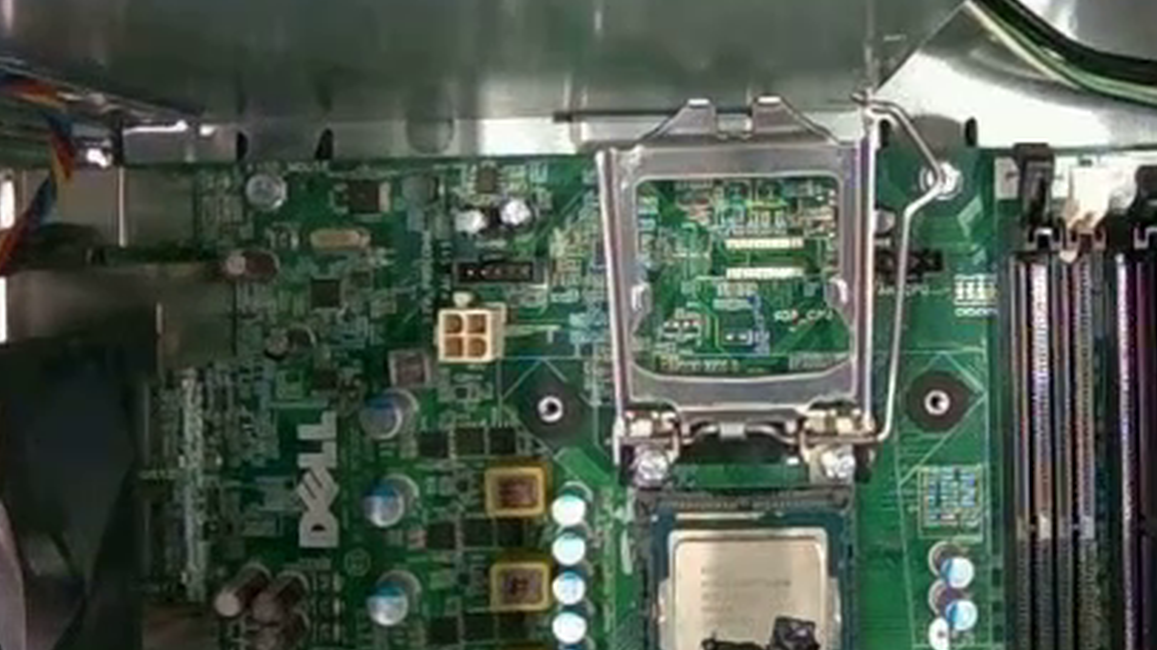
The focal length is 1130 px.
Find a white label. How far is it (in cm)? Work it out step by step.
Pixel: (317, 531)
Endpoints: (317, 423), (317, 545)
Size in the image = 545 - 423 = 122 px
Physical size ≈ 2.4 cm
Distance = focal length · physical size / size in the image = 1130 · 2.4 / 122 = 22.2 cm
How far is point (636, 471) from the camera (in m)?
0.218
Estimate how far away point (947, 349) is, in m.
0.219
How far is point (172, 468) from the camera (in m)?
0.221
